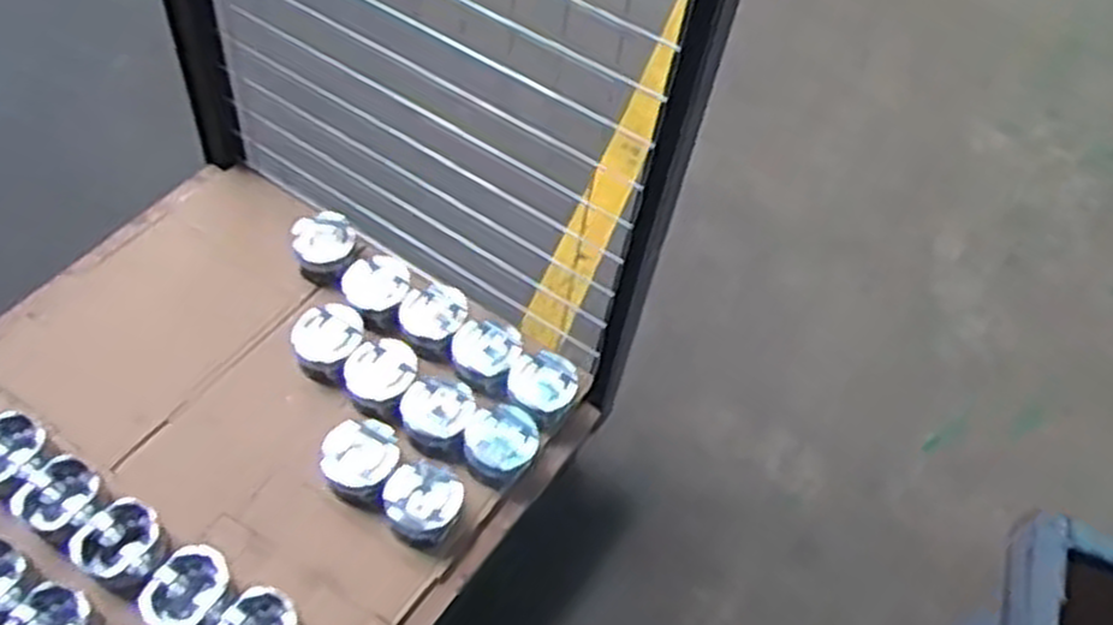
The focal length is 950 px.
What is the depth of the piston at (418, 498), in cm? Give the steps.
Opposite edges: (423, 459), (423, 547)
True size: about 10.1 cm
Apparent size = 547 - 459 = 88 px
Depth = focal length * true size / apparent size = 950 * 10.1 / 88 = 109.0 cm
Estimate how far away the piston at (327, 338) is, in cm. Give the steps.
Opposite edges: (349, 306), (310, 378)
True size: about 10.3 cm
Apparent size = sqrt((349 - 310)^2 + (378 - 306)^2) = 82 px
Depth = focal length * true size / apparent size = 950 * 10.3 / 82 = 119.3 cm
